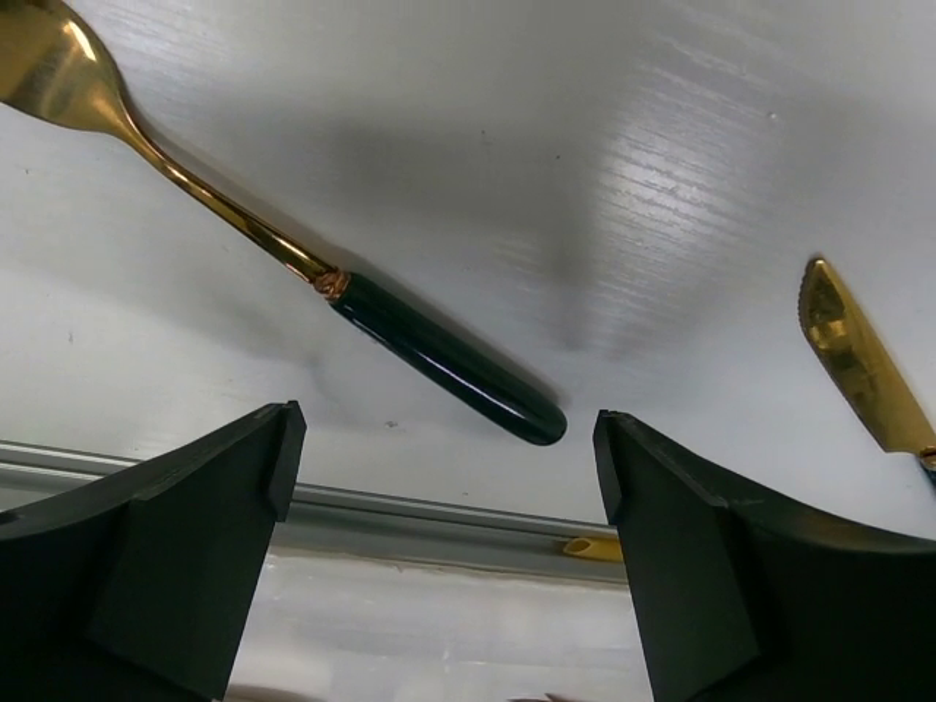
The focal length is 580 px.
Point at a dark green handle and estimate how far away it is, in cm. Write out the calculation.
Pixel: (486, 386)
Opposite edges: (436, 381), (462, 341)
Apparent span = √((462 - 436)² + (381 - 341)²) = 48 px
True span ≈ 1.3 cm
Distance from the camera = focal length · true span / apparent span = 580 · 1.3 / 48 = 15.7 cm
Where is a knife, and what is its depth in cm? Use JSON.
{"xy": [853, 354], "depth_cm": 16.1}
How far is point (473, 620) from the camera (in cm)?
30.5
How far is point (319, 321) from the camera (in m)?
0.14
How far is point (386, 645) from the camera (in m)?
0.34
